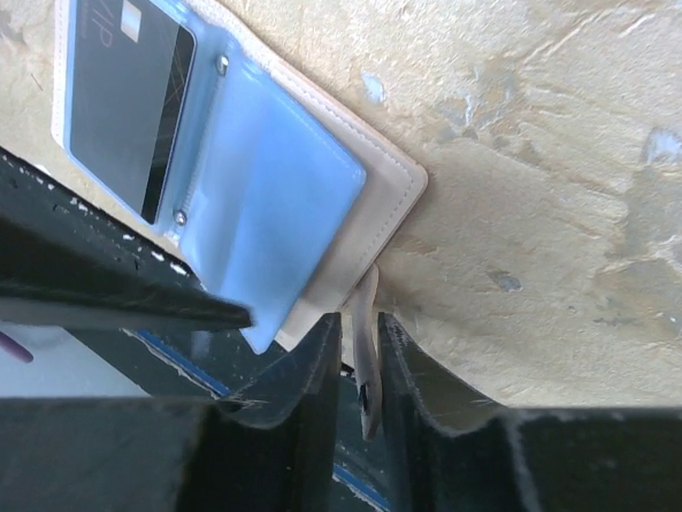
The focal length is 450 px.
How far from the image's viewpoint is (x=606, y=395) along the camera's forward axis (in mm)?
133

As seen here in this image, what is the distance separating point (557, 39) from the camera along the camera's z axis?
0.339 feet

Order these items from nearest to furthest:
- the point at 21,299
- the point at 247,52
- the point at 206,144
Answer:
the point at 21,299 < the point at 247,52 < the point at 206,144

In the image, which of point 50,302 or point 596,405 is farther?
point 596,405

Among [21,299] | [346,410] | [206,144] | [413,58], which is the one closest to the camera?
[21,299]

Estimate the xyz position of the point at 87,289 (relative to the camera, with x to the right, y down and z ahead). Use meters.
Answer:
(-0.054, 0.007, 0.098)

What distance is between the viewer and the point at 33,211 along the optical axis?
0.266 m

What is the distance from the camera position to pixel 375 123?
0.447 feet

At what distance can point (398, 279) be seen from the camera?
15.6cm

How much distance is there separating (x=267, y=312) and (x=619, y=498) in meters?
0.159

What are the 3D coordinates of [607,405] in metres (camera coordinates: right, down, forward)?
(0.083, 0.046, 0.134)

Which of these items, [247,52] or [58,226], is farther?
[58,226]

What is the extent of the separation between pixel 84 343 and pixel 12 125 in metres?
0.135

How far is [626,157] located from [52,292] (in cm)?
13.1

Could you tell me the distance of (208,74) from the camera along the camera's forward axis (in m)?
0.153

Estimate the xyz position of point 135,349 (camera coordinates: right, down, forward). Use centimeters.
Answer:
(-11.8, 5.4, 26.3)

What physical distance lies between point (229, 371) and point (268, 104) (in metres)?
0.140

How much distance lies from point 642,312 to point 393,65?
3.78 inches

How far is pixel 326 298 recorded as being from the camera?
0.581 feet

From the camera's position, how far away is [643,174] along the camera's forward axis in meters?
0.105

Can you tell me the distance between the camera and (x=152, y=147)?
0.177 meters

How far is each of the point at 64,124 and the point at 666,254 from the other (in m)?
0.228

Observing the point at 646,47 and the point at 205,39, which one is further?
the point at 205,39
